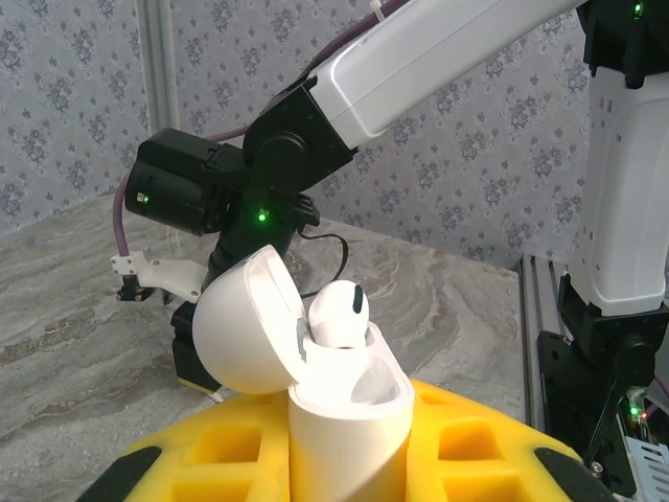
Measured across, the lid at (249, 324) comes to 2.1 centimeters.
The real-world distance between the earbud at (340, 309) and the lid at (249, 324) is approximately 3.6 centimeters.
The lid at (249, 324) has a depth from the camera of 6.0 centimeters.
